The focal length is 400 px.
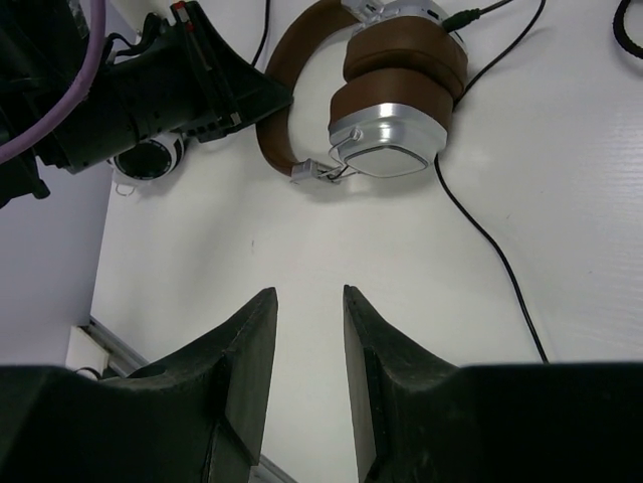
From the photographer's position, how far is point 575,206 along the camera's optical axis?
0.702 feet

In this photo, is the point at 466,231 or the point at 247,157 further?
the point at 247,157

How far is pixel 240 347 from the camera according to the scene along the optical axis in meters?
0.088

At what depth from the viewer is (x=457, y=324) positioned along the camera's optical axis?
251 millimetres

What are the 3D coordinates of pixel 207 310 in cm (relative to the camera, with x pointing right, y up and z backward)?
(-13.1, -7.4, -44.8)

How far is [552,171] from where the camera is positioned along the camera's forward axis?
0.733ft

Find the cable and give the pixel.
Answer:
[495,247]

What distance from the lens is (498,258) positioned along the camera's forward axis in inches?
9.40

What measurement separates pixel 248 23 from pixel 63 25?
27.9cm

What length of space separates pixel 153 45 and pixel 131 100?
0.051 metres

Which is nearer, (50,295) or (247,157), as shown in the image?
(247,157)

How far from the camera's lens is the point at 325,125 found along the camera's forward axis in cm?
35.0

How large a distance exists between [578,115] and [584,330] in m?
0.117

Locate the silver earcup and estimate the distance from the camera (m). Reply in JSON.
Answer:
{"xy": [394, 141], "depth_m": 0.234}

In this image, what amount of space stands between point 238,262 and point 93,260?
0.485 m

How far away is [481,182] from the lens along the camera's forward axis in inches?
9.85

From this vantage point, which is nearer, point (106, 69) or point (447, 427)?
point (447, 427)

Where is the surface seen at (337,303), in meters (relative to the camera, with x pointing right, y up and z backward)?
(0.011, -0.047, -0.321)

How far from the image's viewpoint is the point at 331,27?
33.9cm
